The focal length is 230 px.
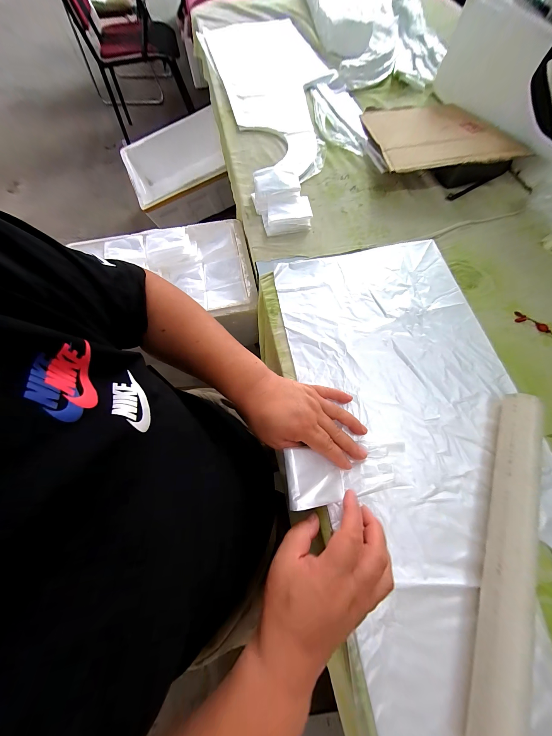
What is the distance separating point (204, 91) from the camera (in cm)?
167.9

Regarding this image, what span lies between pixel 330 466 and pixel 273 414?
0.103 metres

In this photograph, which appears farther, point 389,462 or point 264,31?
point 264,31

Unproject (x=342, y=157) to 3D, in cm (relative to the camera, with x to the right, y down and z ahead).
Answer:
(15.3, -48.3, 53.6)

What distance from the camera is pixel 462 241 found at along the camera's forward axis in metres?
0.434

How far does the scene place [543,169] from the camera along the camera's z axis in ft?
1.370

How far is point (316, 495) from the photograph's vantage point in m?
0.269

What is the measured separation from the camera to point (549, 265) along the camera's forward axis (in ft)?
1.350

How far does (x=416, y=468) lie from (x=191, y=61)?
106.42 inches

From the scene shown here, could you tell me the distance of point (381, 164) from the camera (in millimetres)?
515

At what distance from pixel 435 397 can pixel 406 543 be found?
193mm

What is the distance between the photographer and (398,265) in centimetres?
42.3

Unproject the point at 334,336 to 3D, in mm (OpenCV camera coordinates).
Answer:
(94, -51, 379)

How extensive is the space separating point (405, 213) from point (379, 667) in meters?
0.670

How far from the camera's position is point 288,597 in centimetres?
20.7

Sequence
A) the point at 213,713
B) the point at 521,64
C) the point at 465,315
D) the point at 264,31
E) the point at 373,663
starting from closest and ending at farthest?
the point at 213,713 → the point at 373,663 → the point at 465,315 → the point at 521,64 → the point at 264,31

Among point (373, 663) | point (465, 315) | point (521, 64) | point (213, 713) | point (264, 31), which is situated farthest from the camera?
point (264, 31)

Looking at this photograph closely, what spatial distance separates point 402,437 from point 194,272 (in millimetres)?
522

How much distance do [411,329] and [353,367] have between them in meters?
0.114

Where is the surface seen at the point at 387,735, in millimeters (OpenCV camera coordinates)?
(106, 349, 222)

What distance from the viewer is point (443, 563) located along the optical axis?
0.886 feet

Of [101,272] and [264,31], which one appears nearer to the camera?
[101,272]
